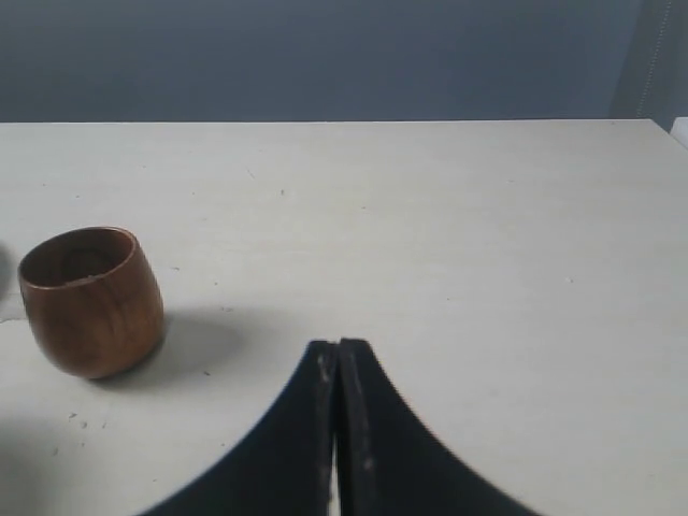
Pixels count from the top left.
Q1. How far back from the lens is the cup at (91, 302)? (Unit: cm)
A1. The cup at (91, 302) sits about 29.6 cm away.

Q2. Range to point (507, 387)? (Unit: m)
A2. The camera is 0.330 m from point (507, 387).

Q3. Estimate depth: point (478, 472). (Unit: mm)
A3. Point (478, 472) sits about 284 mm away.

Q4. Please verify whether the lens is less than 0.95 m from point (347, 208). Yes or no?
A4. Yes

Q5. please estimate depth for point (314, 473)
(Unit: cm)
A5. Maybe 6.8 cm.

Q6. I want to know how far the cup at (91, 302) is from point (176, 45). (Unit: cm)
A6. Somewhere around 64.0 cm.

